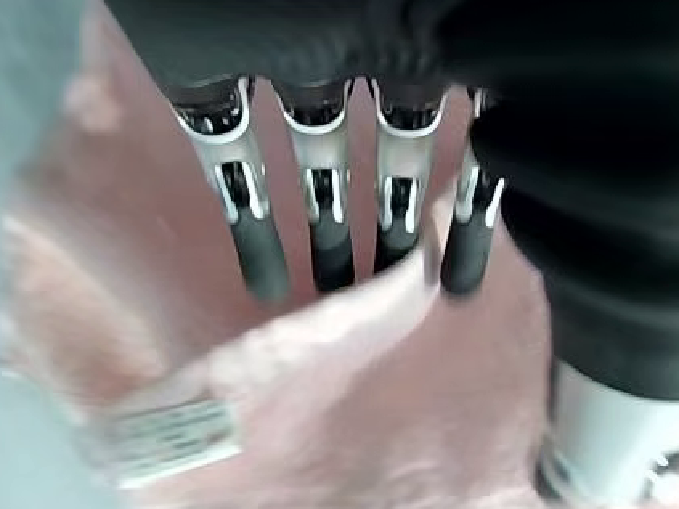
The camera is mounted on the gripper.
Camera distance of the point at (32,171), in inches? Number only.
10.2
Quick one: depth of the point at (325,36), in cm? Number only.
8.7
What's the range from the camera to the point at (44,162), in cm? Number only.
26.0
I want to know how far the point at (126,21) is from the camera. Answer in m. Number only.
0.087
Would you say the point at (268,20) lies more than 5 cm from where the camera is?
Yes
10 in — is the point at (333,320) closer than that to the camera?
Yes
